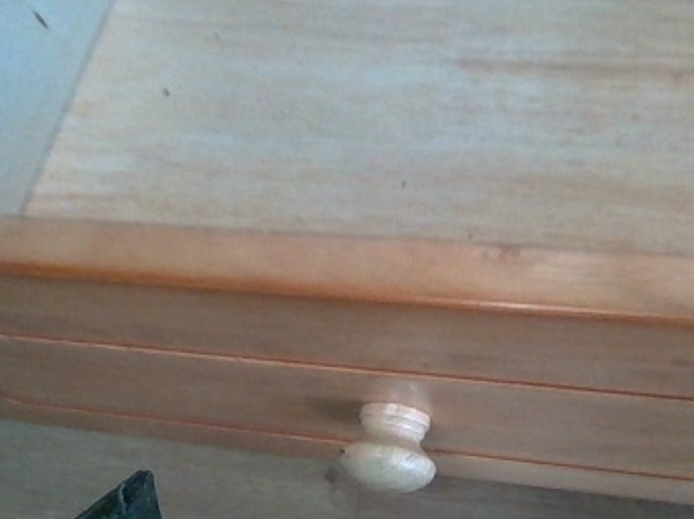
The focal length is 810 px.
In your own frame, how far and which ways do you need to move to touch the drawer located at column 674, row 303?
Right by 1.5 in, then up by 0.1 in, then forward by 1.8 in.
